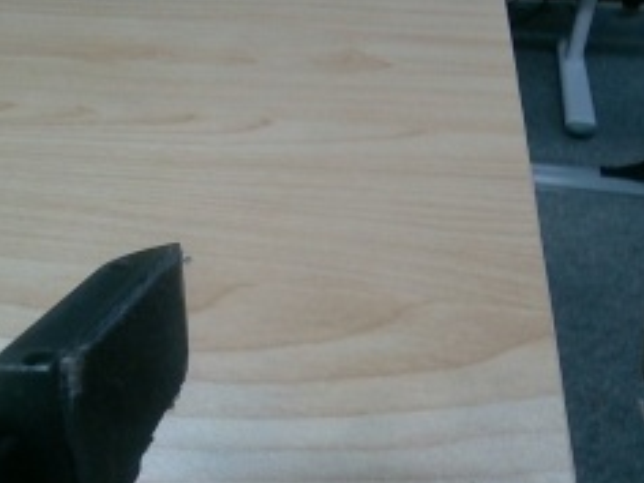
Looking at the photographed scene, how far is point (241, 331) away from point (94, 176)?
10.3 centimetres

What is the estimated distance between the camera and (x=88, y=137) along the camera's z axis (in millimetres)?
257

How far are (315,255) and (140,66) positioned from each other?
0.17m

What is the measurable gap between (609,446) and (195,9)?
0.77 metres

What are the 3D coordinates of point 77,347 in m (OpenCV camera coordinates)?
(-0.027, 0.012, 0.067)

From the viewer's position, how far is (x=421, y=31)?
33.6cm

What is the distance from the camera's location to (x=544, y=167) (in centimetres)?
130.6

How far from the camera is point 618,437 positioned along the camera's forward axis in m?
0.81

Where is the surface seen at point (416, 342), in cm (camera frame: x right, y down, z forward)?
(2.7, 2.9, 16.8)

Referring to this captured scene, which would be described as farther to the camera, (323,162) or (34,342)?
(323,162)

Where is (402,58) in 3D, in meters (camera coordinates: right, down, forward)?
(0.043, -0.095, 0.310)

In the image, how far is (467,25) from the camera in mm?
342

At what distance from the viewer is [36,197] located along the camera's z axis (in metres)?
0.23

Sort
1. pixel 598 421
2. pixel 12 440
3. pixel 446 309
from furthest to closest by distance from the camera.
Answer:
pixel 598 421 → pixel 446 309 → pixel 12 440

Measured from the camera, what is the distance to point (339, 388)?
0.516 ft

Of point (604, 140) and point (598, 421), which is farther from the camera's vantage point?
point (604, 140)

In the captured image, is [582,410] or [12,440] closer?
[12,440]

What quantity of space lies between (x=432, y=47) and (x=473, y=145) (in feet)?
0.33

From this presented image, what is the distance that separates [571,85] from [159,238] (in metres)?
1.53

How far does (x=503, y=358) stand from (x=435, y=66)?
0.18 m

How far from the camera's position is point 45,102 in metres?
0.28

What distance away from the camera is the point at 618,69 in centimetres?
166.1

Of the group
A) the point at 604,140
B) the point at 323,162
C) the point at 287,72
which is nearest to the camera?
the point at 323,162
